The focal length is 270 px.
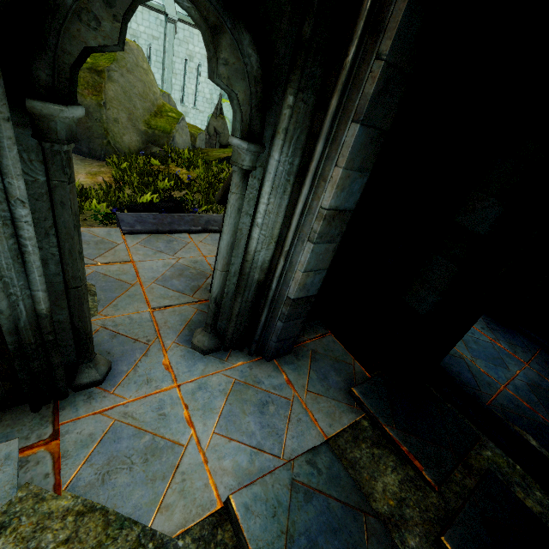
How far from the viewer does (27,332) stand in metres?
1.81

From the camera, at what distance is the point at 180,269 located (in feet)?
13.8

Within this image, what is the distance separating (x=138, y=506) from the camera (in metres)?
1.89

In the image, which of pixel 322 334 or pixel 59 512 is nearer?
pixel 59 512

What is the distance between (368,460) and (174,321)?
255 cm

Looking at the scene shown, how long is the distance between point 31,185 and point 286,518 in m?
2.67

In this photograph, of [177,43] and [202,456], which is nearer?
[202,456]

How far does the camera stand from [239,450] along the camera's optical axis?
2354mm

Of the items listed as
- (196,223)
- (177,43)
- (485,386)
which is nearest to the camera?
(485,386)

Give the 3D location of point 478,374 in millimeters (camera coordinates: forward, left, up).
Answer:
(4145, -3076, -1509)

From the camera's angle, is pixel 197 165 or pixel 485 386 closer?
pixel 485 386

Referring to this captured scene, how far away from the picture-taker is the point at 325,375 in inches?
129

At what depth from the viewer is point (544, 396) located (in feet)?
13.5

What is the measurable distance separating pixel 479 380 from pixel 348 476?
2.86 meters

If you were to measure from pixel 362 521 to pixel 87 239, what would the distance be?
4780 mm

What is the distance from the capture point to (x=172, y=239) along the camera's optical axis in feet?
16.1

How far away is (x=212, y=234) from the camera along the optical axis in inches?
216

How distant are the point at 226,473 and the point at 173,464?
0.42m

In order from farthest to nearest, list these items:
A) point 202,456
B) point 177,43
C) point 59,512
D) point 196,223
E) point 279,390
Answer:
1. point 177,43
2. point 196,223
3. point 279,390
4. point 202,456
5. point 59,512

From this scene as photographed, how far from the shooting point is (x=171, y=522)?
6.12 feet

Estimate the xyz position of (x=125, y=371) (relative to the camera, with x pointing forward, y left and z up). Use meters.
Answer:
(2.66, 1.44, -0.94)

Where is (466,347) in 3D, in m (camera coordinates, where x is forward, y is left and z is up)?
(4.66, -3.25, -1.25)

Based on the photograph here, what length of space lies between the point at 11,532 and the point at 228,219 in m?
2.38
